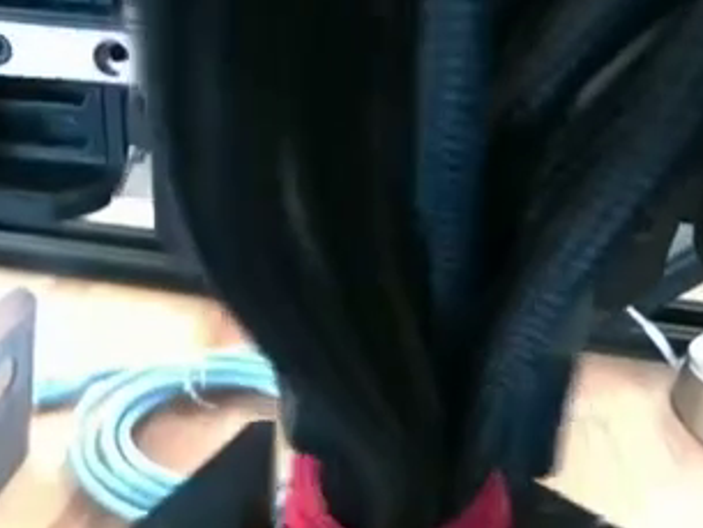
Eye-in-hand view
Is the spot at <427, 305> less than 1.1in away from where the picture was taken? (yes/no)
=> No
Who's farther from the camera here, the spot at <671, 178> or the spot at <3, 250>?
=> The spot at <3, 250>
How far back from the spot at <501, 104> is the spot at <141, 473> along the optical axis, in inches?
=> 11in
